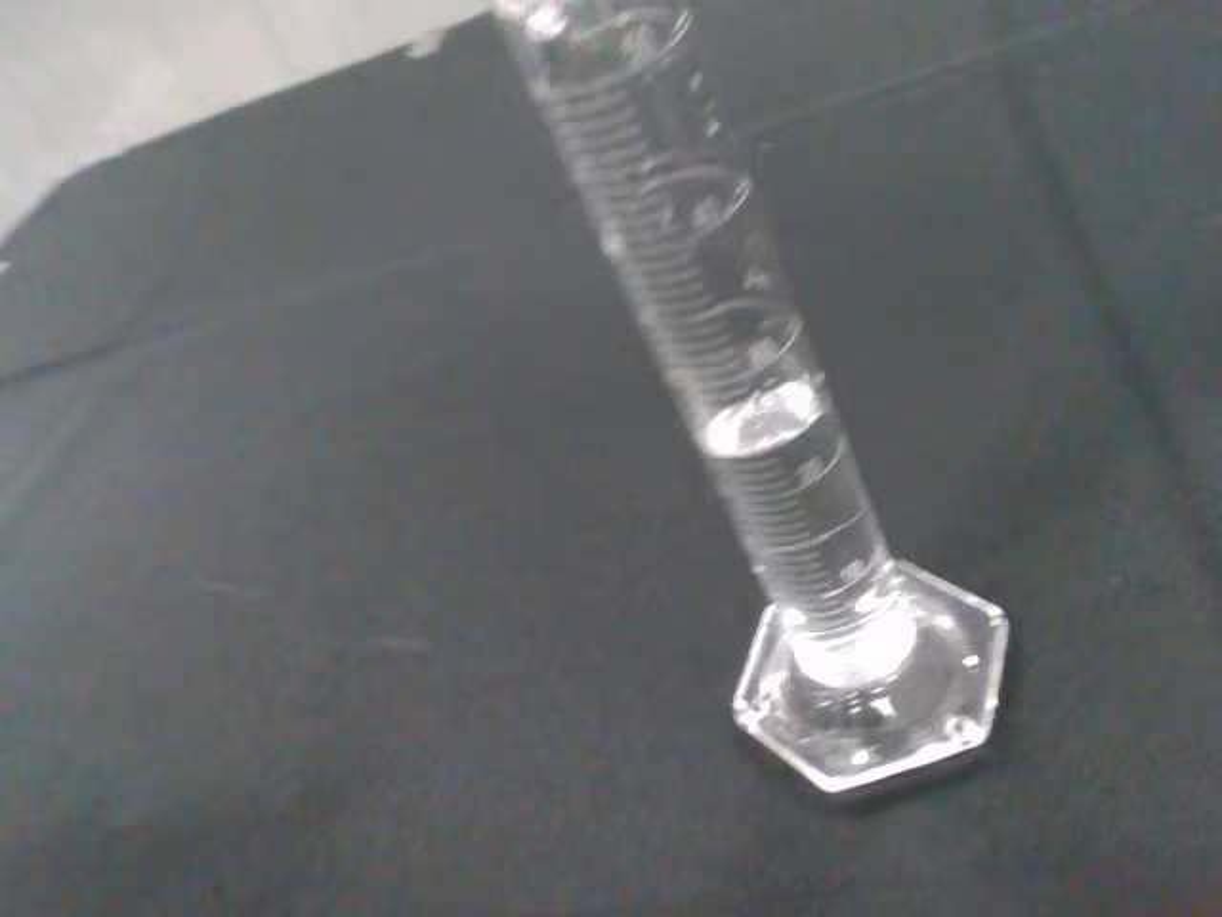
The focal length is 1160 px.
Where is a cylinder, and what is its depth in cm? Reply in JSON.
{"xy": [621, 90], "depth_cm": 17.0}
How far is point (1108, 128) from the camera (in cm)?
40.0
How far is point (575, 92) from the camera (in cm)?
17.1
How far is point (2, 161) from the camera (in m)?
1.633
